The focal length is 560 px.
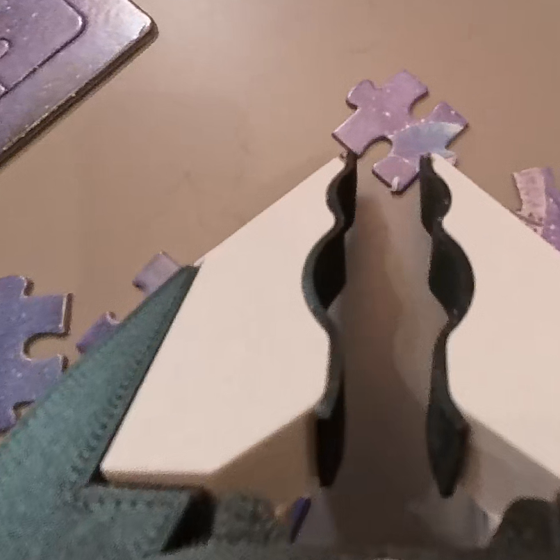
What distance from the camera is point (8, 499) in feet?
0.24

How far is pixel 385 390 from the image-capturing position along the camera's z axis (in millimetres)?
147

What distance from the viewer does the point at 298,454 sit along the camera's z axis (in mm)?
74

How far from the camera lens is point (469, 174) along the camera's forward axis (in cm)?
15.3
